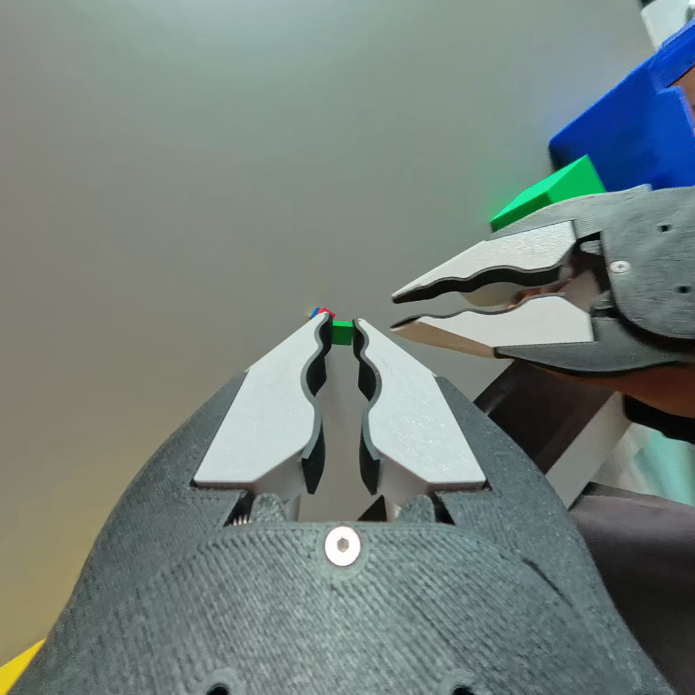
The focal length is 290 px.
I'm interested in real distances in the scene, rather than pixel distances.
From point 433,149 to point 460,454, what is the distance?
0.30 m

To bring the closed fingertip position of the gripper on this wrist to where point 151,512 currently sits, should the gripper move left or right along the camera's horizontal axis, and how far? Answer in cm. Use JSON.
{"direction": "left", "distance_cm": 3.9}

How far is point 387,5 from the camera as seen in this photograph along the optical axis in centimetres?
26.1

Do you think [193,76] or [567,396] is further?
[567,396]

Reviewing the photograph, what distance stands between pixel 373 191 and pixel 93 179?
203 mm

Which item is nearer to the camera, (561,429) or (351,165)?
(351,165)

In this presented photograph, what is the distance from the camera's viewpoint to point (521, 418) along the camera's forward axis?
12.10 inches

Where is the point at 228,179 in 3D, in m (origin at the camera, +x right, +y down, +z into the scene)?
(-0.090, -0.127, 0.220)

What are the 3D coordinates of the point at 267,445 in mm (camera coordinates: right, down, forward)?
(-20, 24, 72)

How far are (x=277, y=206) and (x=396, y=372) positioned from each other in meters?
0.20

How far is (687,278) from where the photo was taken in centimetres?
12.0

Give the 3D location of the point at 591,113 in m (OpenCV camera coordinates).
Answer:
(0.232, -0.222, 0.277)

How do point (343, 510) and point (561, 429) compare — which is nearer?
point (343, 510)

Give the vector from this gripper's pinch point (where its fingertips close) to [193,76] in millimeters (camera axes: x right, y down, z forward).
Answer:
(-112, -184, 60)

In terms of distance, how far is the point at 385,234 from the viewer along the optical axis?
26.1cm

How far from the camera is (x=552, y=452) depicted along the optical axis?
32.0 centimetres

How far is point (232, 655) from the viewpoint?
0.128 ft

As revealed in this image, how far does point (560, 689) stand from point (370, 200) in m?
0.28

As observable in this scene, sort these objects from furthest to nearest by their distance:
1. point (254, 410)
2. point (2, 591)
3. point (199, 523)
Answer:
point (2, 591)
point (254, 410)
point (199, 523)

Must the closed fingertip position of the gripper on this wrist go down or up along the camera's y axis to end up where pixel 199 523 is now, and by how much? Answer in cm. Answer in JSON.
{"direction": "down", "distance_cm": 4.9}

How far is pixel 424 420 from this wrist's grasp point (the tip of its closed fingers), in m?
0.08

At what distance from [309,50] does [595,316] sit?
0.29 m

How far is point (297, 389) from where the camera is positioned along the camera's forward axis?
0.293ft

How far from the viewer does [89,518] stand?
7.57 inches

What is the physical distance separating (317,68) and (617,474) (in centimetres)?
201.6

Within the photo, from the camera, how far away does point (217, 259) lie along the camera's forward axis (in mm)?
218

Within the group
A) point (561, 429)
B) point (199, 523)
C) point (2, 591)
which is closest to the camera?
point (199, 523)
